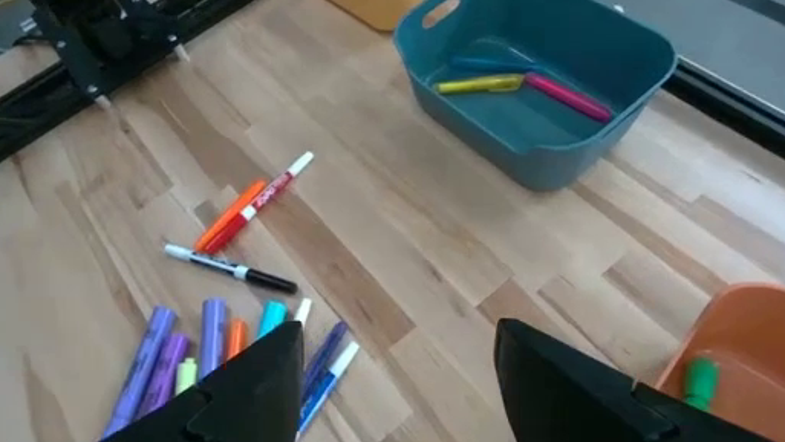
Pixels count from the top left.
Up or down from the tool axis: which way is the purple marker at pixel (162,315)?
For pointing at the purple marker at pixel (162,315), the required vertical shift in the gripper frame is down.
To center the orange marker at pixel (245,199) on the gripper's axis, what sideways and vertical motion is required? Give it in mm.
In the gripper's own frame, pointing the fingers straight at the orange marker at pixel (245,199) calls for a shift of 117 millimetres left and 59 millimetres down.
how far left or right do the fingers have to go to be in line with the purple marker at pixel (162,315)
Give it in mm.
Measured left/right from the fingertips, the purple marker at pixel (162,315) sits 177 millimetres left.
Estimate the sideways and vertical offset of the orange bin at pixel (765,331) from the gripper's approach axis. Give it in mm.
The alignment correction needed for the orange bin at pixel (765,331) in the gripper's own frame is 248 millimetres right and 99 millimetres down.
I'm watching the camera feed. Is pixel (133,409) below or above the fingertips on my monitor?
In the photo, pixel (133,409) is below the fingertips.
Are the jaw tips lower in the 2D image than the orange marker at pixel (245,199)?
Yes.
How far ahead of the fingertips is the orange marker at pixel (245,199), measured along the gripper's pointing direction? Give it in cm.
The along-axis distance from the fingertips to the orange marker at pixel (245,199) works out to 36 centimetres.
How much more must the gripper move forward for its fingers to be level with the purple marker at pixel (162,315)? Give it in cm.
Moving straight along its axis, the tool tip reaches the level of the purple marker at pixel (162,315) after 28 centimetres.
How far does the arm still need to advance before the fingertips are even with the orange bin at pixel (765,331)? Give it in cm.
The approach-axis offset between the TCP and the orange bin at pixel (765,331) is 18 centimetres.
